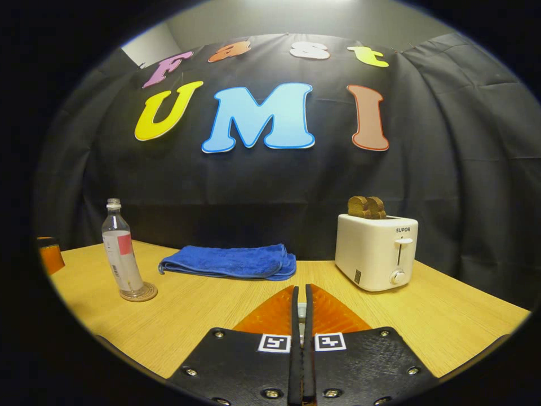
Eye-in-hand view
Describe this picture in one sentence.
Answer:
A gripper points toward a wooden table holding a clear bottle, a blue cloth and a toaster with bread in it, in front of a black backdrop with colourful letters.
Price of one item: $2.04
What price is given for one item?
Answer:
The price given for one item is $2.04.
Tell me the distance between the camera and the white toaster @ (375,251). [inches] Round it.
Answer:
11 in
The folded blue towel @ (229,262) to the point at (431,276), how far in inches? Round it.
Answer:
20 in
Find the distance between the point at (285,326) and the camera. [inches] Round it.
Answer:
3 in
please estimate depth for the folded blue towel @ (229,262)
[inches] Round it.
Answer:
17 in
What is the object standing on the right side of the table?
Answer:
It is a white toaster with bread sticking out of the top.
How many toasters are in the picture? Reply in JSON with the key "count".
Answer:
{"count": 1}
